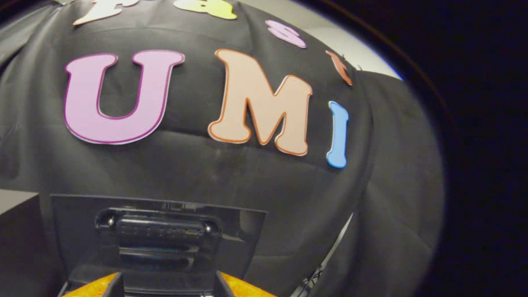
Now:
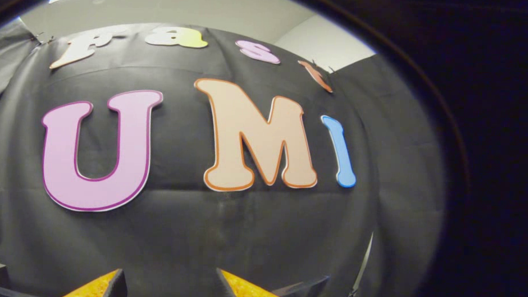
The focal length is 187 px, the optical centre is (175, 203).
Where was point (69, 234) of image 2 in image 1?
[85, 164]
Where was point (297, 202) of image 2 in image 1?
[284, 165]
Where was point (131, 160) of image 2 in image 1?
[149, 105]
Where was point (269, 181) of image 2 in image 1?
[263, 141]
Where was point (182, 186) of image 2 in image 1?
[189, 131]
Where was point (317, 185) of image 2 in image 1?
[306, 156]
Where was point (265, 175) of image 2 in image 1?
[260, 136]
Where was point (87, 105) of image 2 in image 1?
[113, 57]
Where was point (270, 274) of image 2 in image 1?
[246, 221]
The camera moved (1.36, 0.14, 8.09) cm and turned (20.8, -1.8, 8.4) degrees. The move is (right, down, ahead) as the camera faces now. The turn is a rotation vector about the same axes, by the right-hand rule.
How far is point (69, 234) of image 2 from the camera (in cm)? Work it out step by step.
Match in image 1: (85, 164)
Lens distortion: too large to triangulate
Depth: about 35.0 cm
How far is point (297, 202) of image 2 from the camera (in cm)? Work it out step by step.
Match in image 1: (284, 165)
Lens distortion: too large to triangulate
Depth: about 37.1 cm
